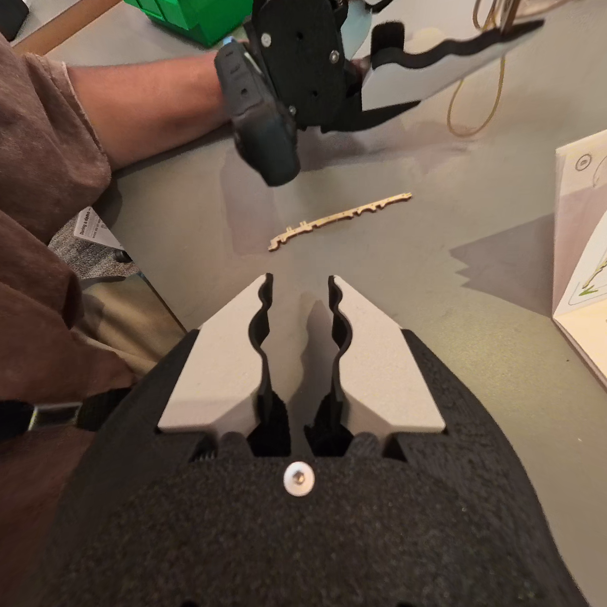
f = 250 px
Q: How far is the open instruction booklet at (581,246) from the brown sleeve at (49,229)? I need it in centimeters. Answer in a sentence.
A: I get 36.8 cm.
Q: How far away from the viewer does the bare forearm at (148,98) sit? I need it in centimeters. Tell me briefly.
A: Looks like 23.6 cm.
Q: Give an estimate of the distance between the bare forearm at (148,98) and the spot at (82,53). I need it in centimeters. Tell me briefly.
A: approx 37.2 cm
Q: how far away is the brown sleeve at (49,229) from the camera in this shot
I need it in centimeters. Answer in a sentence.
A: The camera is 22.1 cm from the brown sleeve at (49,229).
Q: Given the open instruction booklet at (581,246) and the spot at (145,234), return the one farther from the camera. Answer in a sentence.
A: That's the spot at (145,234).
Q: What is the depth value of the spot at (558,535)? I need it in centimeters. Answer in a sentence.
A: The depth is 11.5 cm.
